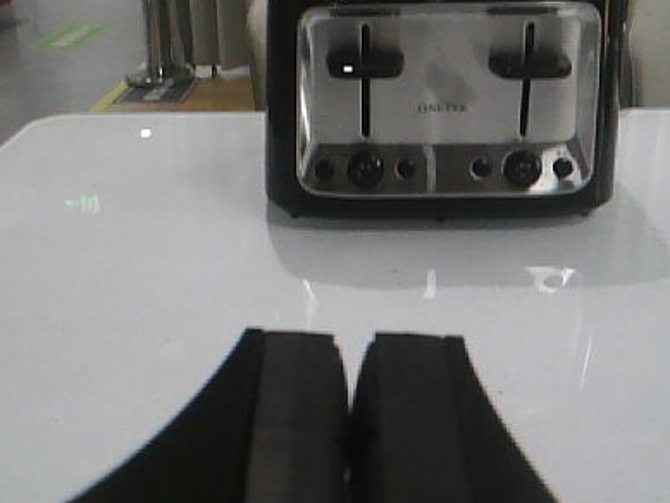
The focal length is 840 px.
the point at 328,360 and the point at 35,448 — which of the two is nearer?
the point at 328,360

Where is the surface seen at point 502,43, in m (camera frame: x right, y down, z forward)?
(0.117, -0.146, 0.584)

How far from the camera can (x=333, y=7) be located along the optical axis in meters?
0.577

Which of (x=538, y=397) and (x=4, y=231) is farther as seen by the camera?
(x=4, y=231)

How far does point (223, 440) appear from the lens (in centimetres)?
9.1

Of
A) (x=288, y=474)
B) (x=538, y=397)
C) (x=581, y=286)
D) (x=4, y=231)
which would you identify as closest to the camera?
(x=288, y=474)

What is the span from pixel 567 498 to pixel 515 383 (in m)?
0.086

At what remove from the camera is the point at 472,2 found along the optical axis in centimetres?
57.3

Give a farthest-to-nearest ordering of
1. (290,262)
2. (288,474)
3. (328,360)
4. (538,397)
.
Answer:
(290,262) > (538,397) > (328,360) > (288,474)

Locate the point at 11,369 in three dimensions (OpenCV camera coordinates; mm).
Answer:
(-178, 64, 476)

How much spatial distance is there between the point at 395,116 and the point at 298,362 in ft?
1.692

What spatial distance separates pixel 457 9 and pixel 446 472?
529 millimetres

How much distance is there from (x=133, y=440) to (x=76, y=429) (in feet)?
0.100

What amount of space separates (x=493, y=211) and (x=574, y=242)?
0.206 ft

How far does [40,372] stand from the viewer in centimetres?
47.2

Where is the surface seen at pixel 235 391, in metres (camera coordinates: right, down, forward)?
(-0.012, 0.017, 0.101)

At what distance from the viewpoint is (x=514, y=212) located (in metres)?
0.629

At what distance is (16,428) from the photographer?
428 millimetres

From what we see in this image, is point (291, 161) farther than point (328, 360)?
Yes

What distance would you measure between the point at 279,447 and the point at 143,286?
0.487m

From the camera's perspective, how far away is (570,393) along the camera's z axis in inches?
17.46

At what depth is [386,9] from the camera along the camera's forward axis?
22.70 inches

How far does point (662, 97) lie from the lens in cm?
127.9
